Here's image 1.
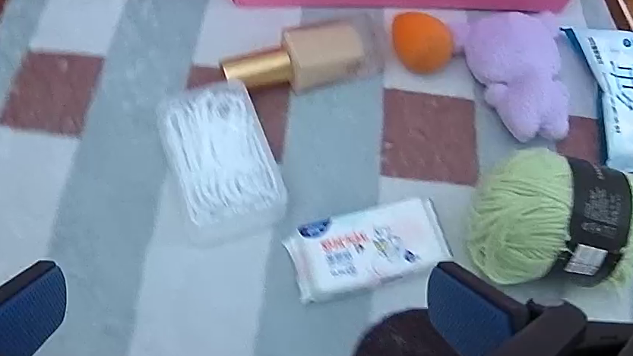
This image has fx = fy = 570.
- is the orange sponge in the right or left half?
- Right
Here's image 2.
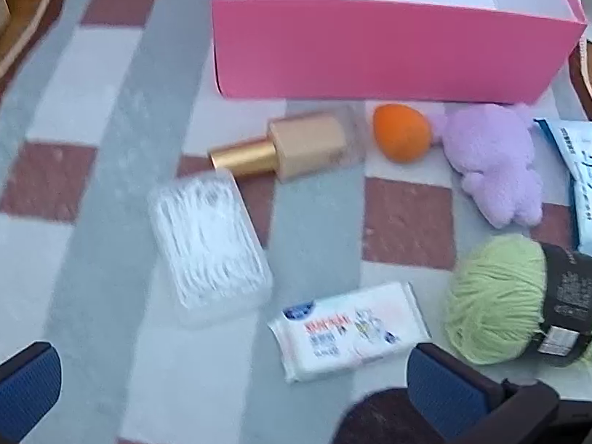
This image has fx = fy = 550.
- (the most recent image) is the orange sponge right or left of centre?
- Right
